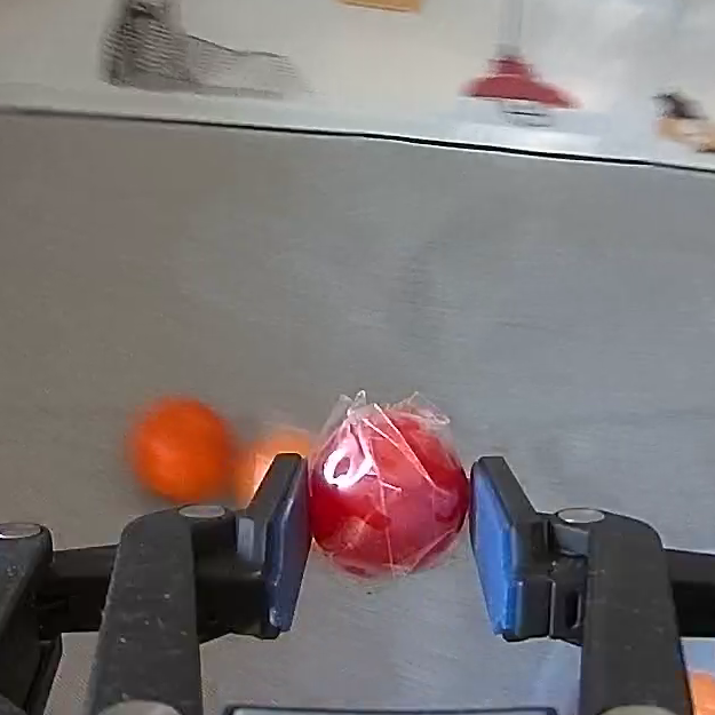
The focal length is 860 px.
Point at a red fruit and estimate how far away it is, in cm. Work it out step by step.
Location: (390, 491)
Edges: (388, 408), (388, 572)
Apparent span = 572 − 408 = 164 px
Actual span ≈ 2.8 cm
Distance = focal length × actual span ÷ apparent span = 860 × 2.8 ÷ 164 = 14.7 cm
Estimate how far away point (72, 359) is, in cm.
33.3
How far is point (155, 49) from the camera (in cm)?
50.8
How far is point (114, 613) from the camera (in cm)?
7.7
